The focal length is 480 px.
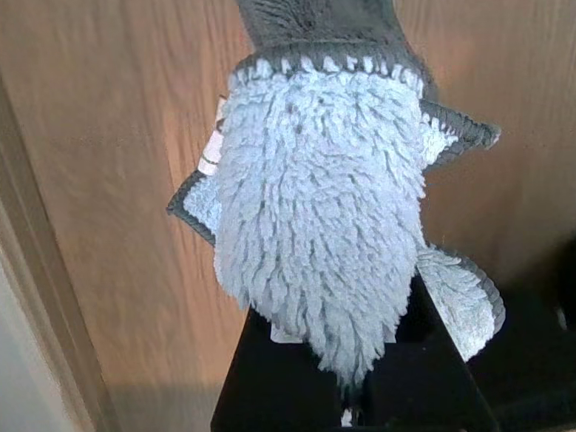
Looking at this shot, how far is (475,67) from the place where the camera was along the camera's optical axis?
41.6cm

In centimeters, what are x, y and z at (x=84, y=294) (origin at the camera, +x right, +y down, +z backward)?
(-24.2, 9.4, -57.4)

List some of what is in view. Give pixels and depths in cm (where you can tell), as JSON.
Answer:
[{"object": "brown wooden floor", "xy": [109, 169], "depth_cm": 47.0}, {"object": "cloth", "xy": [323, 214]}]

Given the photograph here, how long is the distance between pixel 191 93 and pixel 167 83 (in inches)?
0.87

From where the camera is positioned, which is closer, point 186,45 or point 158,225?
point 186,45

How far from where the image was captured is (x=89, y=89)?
420mm

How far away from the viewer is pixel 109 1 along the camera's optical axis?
377 millimetres

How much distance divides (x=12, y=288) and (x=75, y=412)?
220 millimetres

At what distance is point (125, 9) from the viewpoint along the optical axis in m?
0.381

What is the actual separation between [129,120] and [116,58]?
57 mm

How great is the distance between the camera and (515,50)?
0.408 meters

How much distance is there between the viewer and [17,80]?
412mm

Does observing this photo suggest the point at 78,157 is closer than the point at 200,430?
Yes

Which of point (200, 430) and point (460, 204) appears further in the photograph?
point (200, 430)

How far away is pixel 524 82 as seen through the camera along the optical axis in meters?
0.425

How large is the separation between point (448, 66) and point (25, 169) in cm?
39.9

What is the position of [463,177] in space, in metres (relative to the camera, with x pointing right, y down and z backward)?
(0.176, -0.039, -0.484)

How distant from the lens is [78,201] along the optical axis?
0.492 metres
